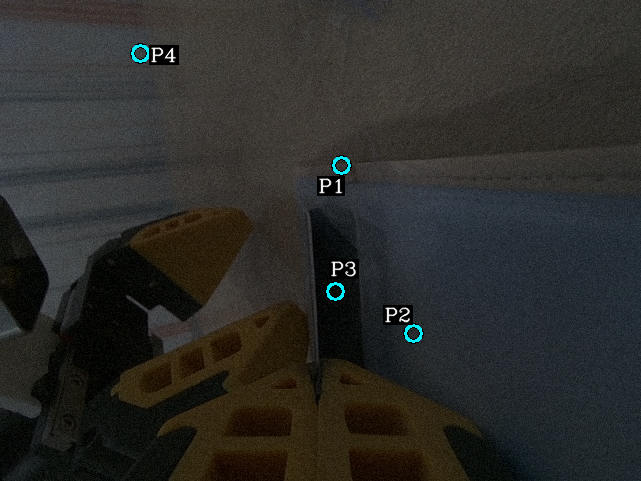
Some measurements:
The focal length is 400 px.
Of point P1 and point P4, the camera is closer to point P1.
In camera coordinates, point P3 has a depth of 14 centimeters.
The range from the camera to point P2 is 10 centimeters.
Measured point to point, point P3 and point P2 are 4 centimeters apart.
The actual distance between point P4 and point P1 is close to 61 centimeters.
